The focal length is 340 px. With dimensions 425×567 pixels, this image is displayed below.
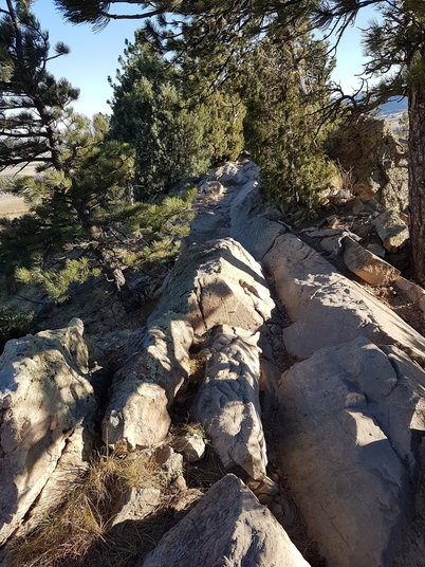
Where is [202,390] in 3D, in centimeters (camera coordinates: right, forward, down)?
(-12, 405, 126)

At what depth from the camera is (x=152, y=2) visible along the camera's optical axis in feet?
13.2

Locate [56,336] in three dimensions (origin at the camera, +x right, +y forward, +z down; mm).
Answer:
(-1791, 4003, 614)

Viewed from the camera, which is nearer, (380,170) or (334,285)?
(334,285)

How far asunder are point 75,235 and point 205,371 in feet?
17.1

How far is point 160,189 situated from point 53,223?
955cm

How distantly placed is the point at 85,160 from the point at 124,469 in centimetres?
687

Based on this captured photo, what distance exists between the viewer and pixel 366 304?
18.3 ft

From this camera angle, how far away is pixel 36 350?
352cm

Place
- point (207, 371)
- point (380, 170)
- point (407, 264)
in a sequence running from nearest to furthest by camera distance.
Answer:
1. point (207, 371)
2. point (407, 264)
3. point (380, 170)

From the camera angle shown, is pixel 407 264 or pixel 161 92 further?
pixel 161 92

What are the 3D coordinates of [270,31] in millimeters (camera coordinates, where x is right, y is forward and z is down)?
(802, 4751, -3496)

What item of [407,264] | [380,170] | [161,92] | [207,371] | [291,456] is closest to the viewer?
[291,456]

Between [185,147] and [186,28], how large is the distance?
11.1 metres

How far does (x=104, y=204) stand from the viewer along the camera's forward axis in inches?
350

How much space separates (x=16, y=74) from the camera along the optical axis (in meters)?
6.77

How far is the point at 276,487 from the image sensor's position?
10.8 feet

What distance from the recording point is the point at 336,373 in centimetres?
407

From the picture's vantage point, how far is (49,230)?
26.0ft

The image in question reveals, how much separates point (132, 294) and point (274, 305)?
15.7ft

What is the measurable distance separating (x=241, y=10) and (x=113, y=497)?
626cm

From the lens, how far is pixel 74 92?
7645 millimetres

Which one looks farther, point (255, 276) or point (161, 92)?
point (161, 92)
